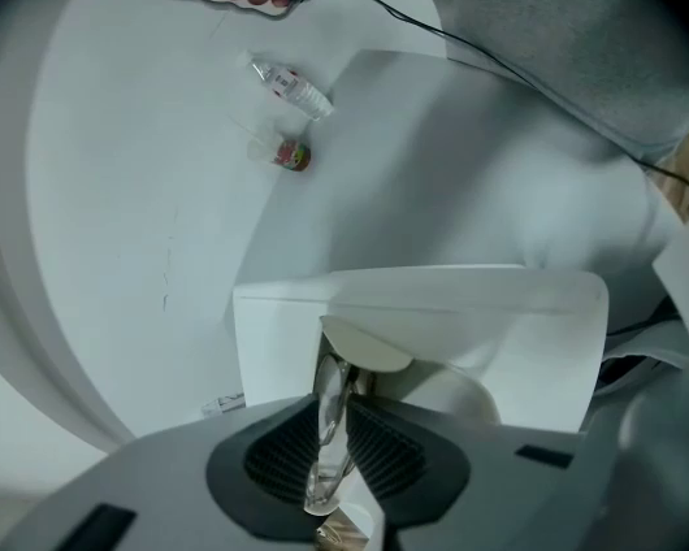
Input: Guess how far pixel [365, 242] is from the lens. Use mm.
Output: 357 mm
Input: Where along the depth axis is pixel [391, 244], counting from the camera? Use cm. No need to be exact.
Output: 33 cm
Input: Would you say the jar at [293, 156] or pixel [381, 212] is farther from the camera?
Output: the jar at [293, 156]
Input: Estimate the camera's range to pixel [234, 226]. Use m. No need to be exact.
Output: 0.50 m
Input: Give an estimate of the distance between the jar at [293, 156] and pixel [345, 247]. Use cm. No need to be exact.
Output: 23 cm
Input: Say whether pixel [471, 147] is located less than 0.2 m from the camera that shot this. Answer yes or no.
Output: no
